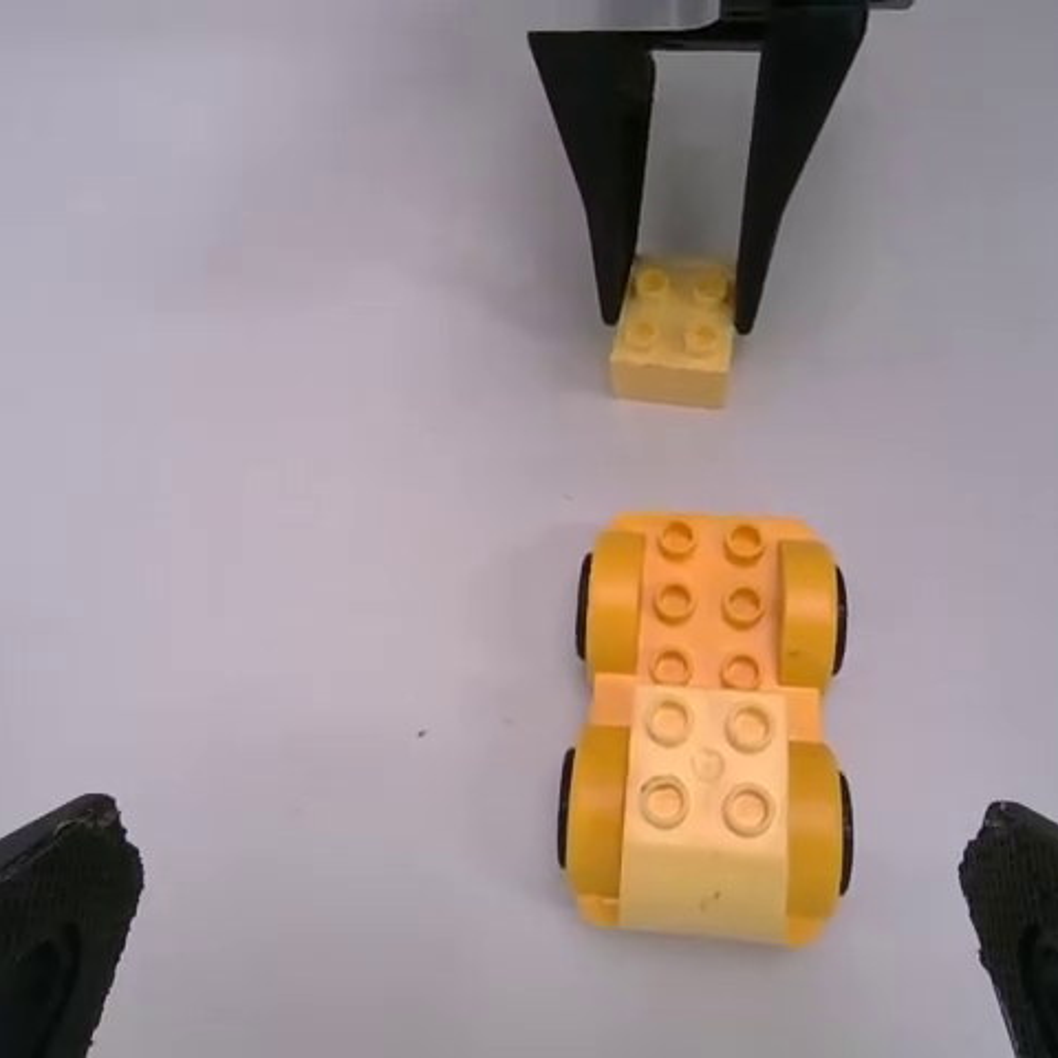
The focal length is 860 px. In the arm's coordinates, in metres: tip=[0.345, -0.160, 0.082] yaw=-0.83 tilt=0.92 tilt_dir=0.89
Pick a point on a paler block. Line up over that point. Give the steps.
Paler block: at (706, 805)
Spot straight below the gripper: (625, 891)
Error right in the image: about 0.016 m
Error up in the image: about 0.015 m
Image right, in the arm's axes = (cos(yaw), sin(yaw)) = (cos(-0.83), sin(-0.83)) = (0.675, -0.738)
Image up, in the arm's axes = (-sin(yaw), cos(yaw)) = (0.738, 0.675)
Move = error right * image right + error up * image up = 0.016 * (0.675, -0.738) + 0.015 * (0.738, 0.675) = (0.022, -0.002) m
Goal = tip + move = (0.345, -0.160) + (0.022, -0.002) = (0.367, -0.162) m
Length of the move = sqrt(0.022^2 + (-0.002)^2) = 0.022 m
Lined up before moving (within 0.02 m)? 0.022 >= 0.02, so no
